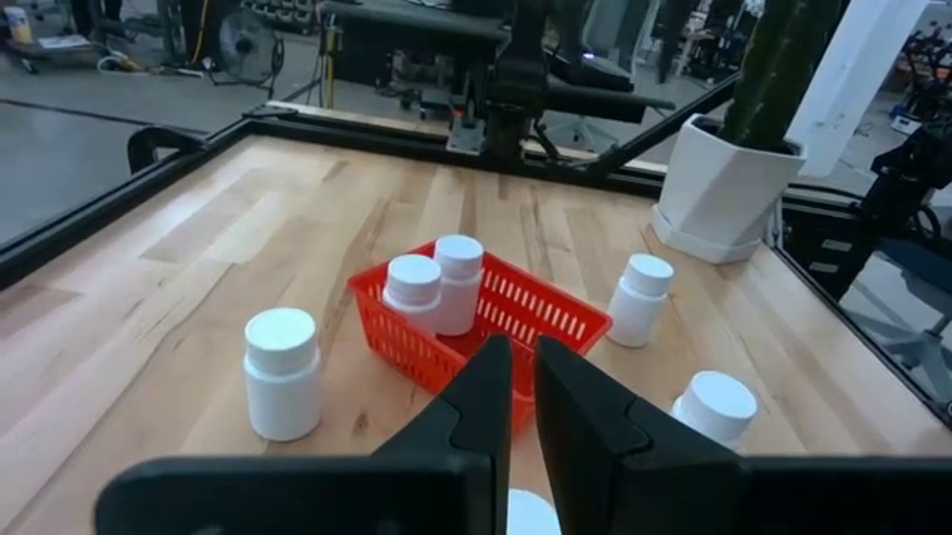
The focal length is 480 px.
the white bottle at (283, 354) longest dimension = 7.7 cm
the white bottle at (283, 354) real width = 3.6 cm
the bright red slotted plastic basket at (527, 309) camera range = 37.0 cm
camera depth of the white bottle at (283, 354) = 24.4 cm
